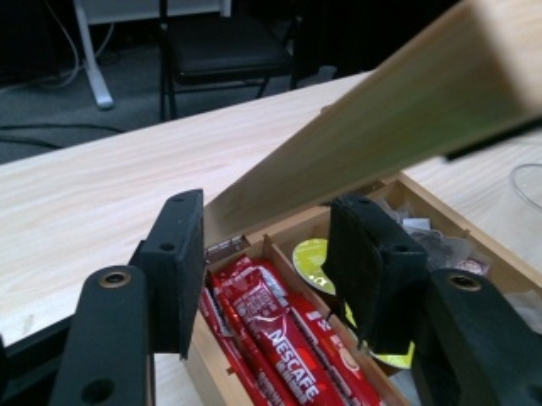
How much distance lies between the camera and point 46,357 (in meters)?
0.060

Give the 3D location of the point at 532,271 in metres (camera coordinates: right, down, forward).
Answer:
(0.180, 0.047, 0.270)

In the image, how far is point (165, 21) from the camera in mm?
1079

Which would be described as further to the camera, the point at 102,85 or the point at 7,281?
the point at 102,85

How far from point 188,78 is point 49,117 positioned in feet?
2.746

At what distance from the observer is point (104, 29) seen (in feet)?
6.159

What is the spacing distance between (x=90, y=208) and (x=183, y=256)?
32.9cm

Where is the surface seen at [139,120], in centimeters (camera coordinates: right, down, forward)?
(-59.0, -36.9, 159.9)

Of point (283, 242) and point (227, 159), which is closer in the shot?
point (283, 242)

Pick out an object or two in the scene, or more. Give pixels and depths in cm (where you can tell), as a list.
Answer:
- lid (420,119)
- yellow-topped capsule (312,259): 25.0 cm

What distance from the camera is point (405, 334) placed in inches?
3.09

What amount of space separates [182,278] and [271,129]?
0.443 m

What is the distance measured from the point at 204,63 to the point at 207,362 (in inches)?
42.31

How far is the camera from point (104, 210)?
14.12 inches

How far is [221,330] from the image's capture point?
0.218 metres

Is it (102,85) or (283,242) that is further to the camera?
(102,85)

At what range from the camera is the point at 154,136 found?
0.461 m

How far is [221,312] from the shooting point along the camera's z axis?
22.5 centimetres
